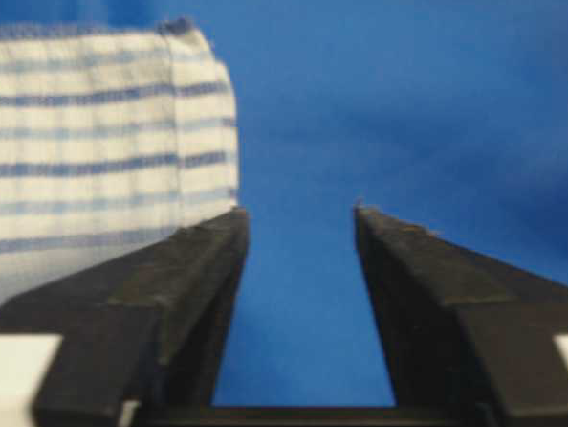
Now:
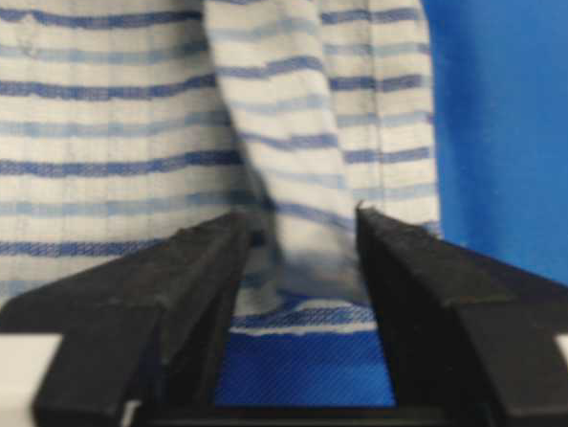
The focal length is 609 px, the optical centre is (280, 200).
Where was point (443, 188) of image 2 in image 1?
hidden
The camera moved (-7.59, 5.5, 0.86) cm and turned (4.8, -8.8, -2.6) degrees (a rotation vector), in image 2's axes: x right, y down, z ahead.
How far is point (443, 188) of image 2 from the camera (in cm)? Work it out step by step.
Match in image 1: hidden, so can't triangulate
Depth ~ 20.5 cm
